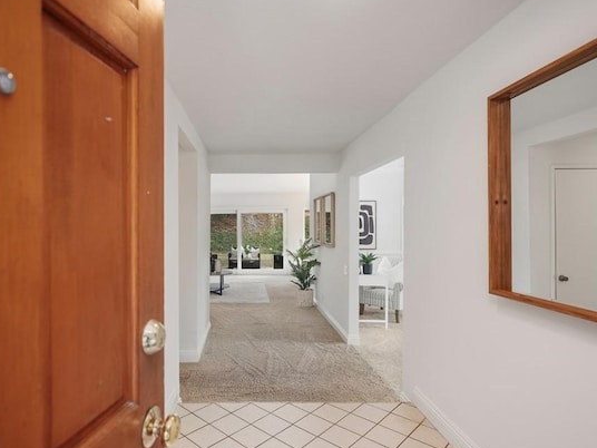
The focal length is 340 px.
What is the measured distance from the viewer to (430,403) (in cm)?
211

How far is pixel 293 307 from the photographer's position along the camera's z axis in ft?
18.8

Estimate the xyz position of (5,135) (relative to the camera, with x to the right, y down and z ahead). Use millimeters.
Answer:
(-355, -107, 434)

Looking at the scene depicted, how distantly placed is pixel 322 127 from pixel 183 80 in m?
1.43

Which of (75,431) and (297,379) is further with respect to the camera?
(297,379)

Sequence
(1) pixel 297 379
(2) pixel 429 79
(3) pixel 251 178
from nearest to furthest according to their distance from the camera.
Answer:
(2) pixel 429 79 < (1) pixel 297 379 < (3) pixel 251 178

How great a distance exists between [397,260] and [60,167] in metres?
5.88

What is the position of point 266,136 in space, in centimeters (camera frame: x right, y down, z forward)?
(-32, -91, 361)

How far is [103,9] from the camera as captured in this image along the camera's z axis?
0.59 metres

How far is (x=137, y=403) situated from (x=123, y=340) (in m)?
0.14

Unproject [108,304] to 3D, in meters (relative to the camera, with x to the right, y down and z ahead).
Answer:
(-0.33, 0.14, 0.62)

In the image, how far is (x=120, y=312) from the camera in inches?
25.3

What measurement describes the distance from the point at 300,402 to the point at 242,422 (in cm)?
46

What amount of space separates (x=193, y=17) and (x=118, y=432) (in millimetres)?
1568

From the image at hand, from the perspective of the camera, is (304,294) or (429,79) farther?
(304,294)

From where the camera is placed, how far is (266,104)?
2.63 metres

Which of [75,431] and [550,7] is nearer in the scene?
[75,431]

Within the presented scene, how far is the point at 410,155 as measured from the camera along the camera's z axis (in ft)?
8.03

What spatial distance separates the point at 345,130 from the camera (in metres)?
3.40

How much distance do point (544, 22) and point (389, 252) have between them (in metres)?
5.05

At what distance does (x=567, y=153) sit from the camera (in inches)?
48.0

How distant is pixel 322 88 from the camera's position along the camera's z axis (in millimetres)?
2308

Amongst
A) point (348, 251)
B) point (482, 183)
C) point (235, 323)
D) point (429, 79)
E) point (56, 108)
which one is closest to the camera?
point (56, 108)
